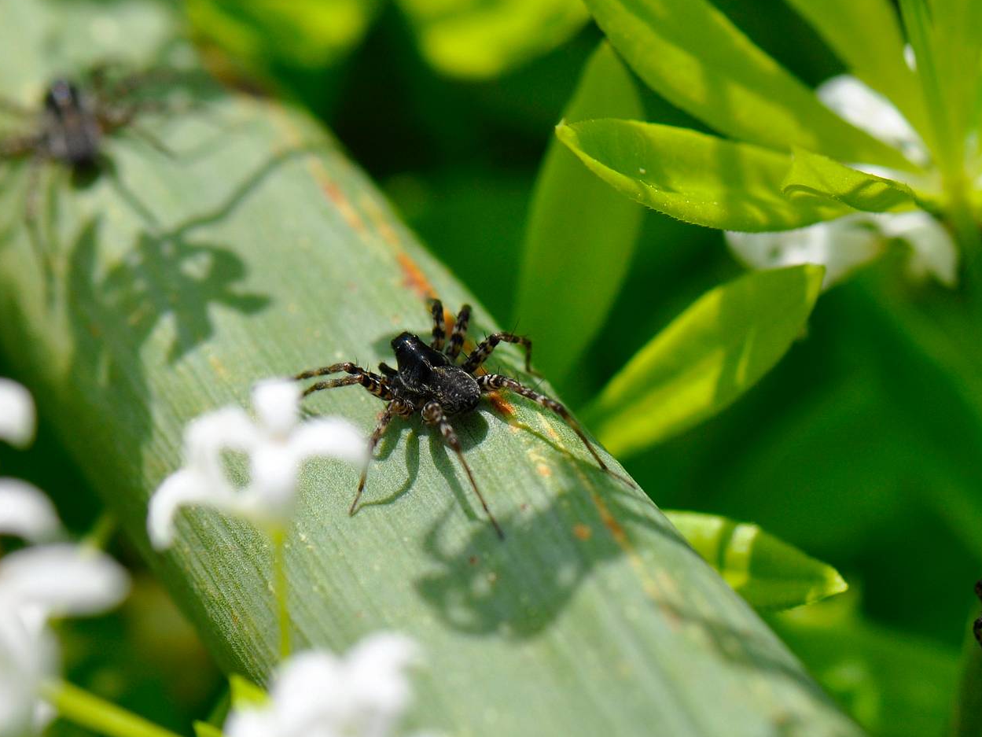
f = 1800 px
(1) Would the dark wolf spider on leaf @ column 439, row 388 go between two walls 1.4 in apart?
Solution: yep
